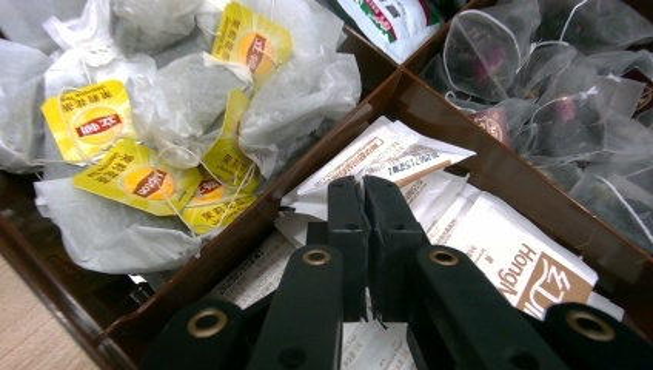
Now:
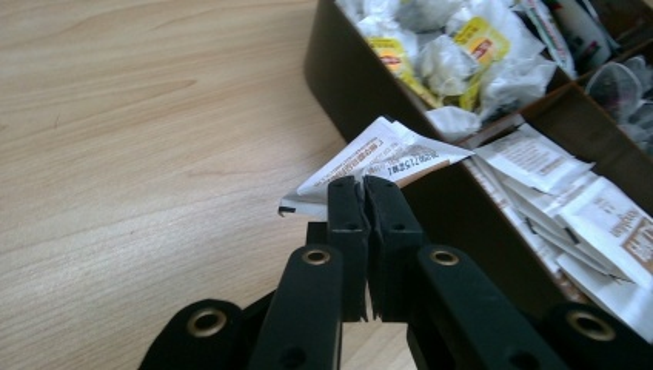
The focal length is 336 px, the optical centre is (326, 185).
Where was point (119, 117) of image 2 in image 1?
out of view
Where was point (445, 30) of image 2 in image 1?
[201, 34]
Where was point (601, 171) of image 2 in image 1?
[482, 183]
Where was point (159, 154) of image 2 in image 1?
out of view
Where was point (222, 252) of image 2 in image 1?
out of view
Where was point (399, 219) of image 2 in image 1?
on the gripper
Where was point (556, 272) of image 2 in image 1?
out of view
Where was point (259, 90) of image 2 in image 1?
out of view
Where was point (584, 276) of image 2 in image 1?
out of view
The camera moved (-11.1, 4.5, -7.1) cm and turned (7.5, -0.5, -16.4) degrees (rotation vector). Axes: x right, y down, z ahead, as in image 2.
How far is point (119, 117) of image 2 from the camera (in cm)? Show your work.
In image 1: out of view, so can't triangulate
Estimated depth ≈ 17.3 cm
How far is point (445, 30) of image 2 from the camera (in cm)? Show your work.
In image 1: (201, 34)
Lens distortion: small
Without the rotation = (201, 34) rotated by (-7.5, 0.5, 16.4) degrees = (250, 57)
Disparity in x = 250 - 445 = -195 px
Pixels from centre = 250 - 326 = -76 px
Depth = (focal length · move right - pixels from centre · move ahead) / disparity = (336 · (-11.1) - (-76) · (-7.1)) / (-195) = (-3729.6 - 539.6) / (-195) = -4269.2 / (-195) = 21.9 cm
